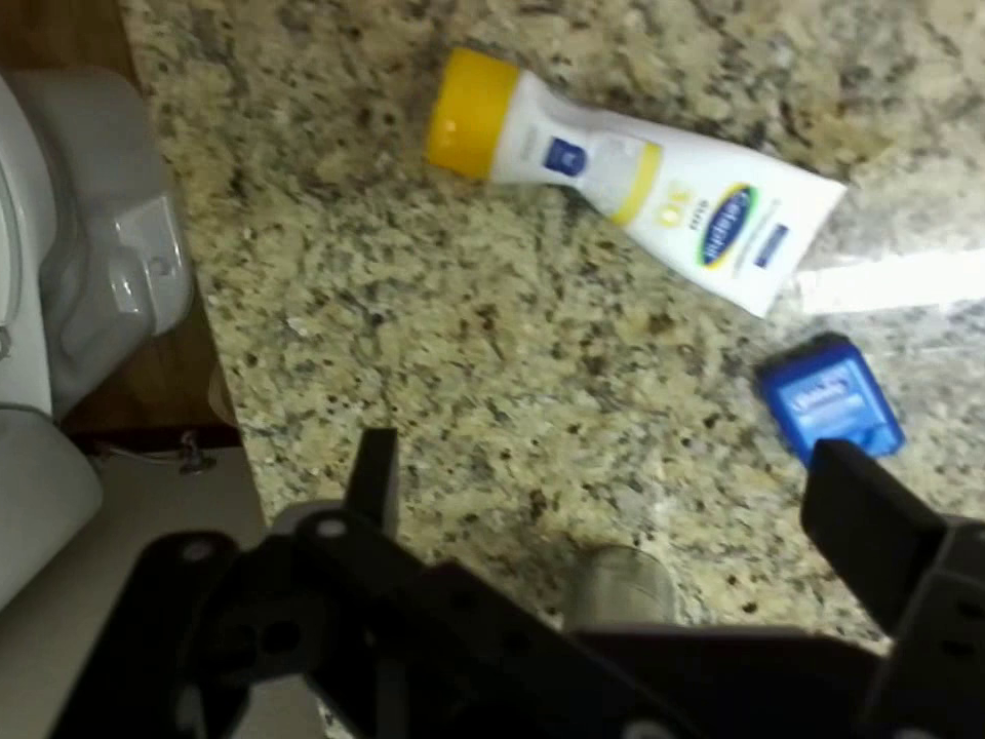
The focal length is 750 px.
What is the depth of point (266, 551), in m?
0.12
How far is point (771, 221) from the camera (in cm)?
30.6
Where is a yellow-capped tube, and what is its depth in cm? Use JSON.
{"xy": [646, 174], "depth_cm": 28.5}
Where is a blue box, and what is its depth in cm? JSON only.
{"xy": [830, 400], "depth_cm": 31.4}
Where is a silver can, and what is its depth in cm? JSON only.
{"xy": [621, 589], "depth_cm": 34.8}
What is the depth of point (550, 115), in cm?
27.8
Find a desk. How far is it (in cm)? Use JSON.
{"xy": [471, 380], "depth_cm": 36.9}
